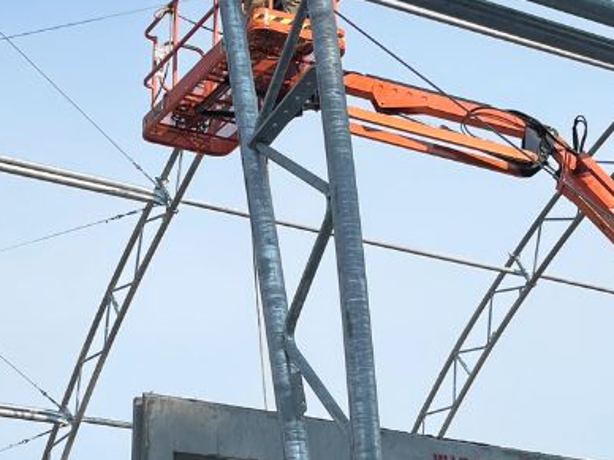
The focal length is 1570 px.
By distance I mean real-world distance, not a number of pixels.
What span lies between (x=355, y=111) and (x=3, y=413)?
10.7 metres

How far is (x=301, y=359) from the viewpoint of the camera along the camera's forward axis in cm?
1041

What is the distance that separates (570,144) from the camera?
72.4ft

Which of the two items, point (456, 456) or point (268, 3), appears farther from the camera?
point (268, 3)

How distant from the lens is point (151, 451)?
906 cm

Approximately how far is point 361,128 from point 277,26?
166 cm

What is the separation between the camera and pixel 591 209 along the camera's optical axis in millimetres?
20568

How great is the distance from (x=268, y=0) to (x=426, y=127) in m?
2.63

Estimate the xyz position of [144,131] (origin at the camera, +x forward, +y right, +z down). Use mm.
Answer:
(21623, -2245, -1357)

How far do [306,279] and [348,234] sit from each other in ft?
3.77

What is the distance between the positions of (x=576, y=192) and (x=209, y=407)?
1205 centimetres

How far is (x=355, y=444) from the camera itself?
9255 millimetres

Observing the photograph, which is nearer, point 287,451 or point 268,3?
point 287,451

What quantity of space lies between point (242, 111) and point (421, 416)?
740 inches

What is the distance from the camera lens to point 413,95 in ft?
66.3

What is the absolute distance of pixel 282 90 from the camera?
11731 mm

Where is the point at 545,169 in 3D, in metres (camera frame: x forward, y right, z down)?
(20.96, 3.17, -0.80)

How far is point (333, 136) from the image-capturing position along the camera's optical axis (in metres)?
10.2

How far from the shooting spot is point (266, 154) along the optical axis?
11.1m

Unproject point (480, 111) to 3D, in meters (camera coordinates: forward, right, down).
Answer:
(20.47, 2.26, -1.55)
